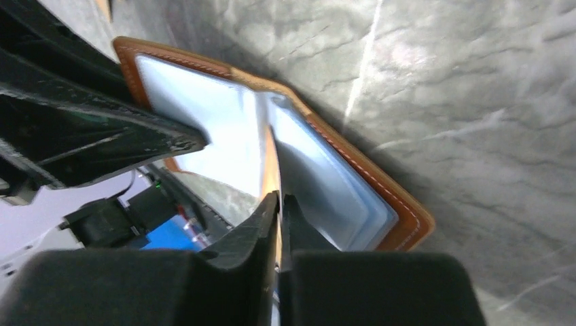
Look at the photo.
farther from camera: the surface at x=285, y=136 or the surface at x=387, y=61?
It's the surface at x=285, y=136.
Quick one: depth of the surface at x=232, y=183?
That's 19.3 centimetres.
For this photo, is the surface at x=371, y=312 or the surface at x=471, y=181 closer to the camera?
The surface at x=371, y=312 is nearer the lens.
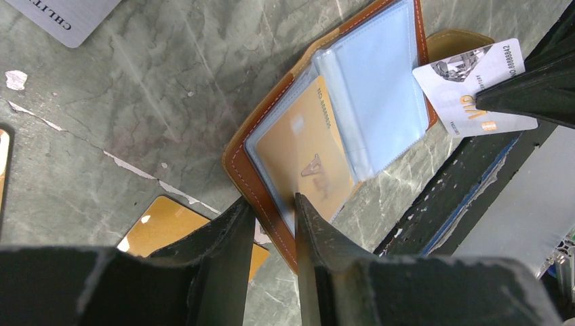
farther from camera: the surface at x=453, y=120 or the surface at x=292, y=223?
It's the surface at x=453, y=120.
Quick one: depth of the surface at x=197, y=83?
That's 13.3 centimetres.
For this photo, is the surface at x=467, y=126 or the surface at x=465, y=49 closer to the camera?
The surface at x=465, y=49 is nearer the lens.
